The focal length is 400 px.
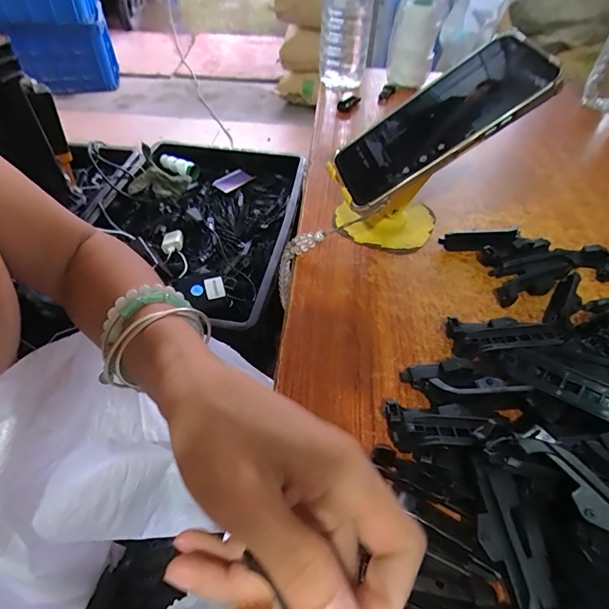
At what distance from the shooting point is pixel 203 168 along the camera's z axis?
1.074 metres

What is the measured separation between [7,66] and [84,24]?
1677 millimetres

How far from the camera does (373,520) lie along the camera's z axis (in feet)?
0.460

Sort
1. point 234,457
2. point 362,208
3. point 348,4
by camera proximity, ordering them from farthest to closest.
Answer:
point 348,4, point 362,208, point 234,457

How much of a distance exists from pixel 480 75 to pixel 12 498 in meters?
0.442

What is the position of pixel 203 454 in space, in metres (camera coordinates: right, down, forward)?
(-0.035, 0.052, 0.140)

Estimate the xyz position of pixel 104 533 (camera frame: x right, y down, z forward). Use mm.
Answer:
(-158, 181, 317)

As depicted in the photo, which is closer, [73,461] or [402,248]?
[73,461]

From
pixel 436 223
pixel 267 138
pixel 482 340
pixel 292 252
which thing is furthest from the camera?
pixel 267 138

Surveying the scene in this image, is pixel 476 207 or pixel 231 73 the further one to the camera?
pixel 231 73

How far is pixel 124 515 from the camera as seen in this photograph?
326 millimetres

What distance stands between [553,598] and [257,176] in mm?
1021

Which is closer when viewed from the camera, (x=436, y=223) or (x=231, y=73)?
(x=436, y=223)

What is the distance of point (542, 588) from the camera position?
7.27 inches

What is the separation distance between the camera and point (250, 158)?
1.063 meters

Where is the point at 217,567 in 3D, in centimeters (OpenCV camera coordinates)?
(-3.3, 9.9, 15.2)

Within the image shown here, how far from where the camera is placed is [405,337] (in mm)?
295

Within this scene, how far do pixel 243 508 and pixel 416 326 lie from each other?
0.678 feet

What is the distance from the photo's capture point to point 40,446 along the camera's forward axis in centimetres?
27.8

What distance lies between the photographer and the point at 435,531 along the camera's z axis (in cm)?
19.7

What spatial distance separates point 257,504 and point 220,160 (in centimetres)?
106.4

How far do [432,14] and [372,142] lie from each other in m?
0.346

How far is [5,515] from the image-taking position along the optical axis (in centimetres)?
24.3
